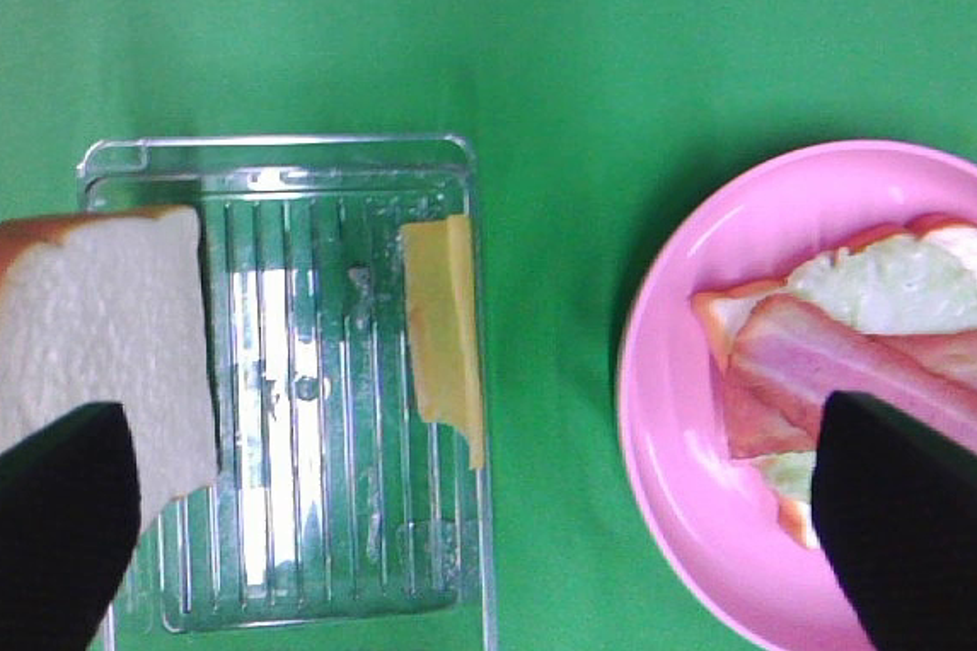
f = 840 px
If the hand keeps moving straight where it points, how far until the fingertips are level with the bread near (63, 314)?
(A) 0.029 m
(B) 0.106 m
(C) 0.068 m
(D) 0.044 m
B
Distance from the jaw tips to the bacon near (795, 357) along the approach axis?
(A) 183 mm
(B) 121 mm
A
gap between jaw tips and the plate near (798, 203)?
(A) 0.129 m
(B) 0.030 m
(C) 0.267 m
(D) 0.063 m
C
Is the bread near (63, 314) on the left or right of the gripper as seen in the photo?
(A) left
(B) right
A
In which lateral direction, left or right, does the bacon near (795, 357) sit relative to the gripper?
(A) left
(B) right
B
